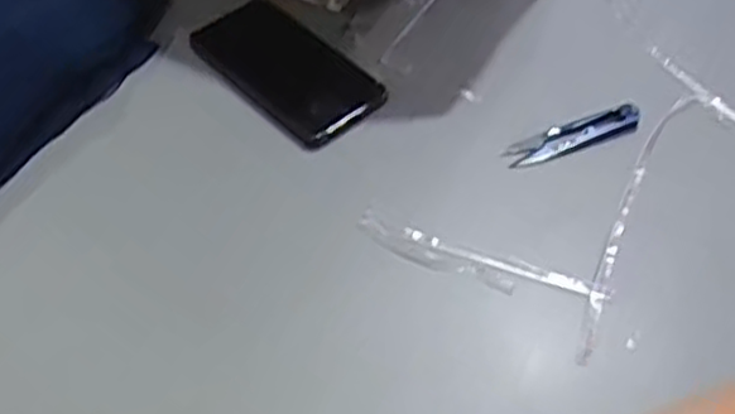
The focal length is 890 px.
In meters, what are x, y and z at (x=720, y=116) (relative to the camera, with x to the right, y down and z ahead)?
(0.255, -0.065, 0.627)

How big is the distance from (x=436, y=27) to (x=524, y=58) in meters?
0.076

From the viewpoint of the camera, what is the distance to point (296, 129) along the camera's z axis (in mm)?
656

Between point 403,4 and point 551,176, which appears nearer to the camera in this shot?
point 551,176

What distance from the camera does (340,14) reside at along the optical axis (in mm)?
729

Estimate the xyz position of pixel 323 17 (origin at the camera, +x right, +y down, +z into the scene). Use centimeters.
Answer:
(-3.5, -15.5, 72.7)

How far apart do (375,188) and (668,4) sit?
0.301 meters

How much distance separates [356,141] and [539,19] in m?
0.206

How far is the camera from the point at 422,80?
0.678m

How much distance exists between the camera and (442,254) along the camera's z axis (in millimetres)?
567

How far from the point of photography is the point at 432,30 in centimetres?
71.1

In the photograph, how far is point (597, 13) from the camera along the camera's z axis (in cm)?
73.3

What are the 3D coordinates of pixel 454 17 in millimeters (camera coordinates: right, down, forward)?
(71, -156, 724)

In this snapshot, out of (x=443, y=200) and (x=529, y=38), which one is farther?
(x=529, y=38)

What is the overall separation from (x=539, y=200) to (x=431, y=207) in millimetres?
79

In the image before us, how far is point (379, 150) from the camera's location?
2.118 ft

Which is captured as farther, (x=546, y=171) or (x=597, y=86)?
(x=597, y=86)

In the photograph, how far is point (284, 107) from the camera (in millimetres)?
665

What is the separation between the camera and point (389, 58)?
694mm

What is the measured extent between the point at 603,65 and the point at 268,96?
275 mm

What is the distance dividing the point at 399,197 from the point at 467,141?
6.5 centimetres
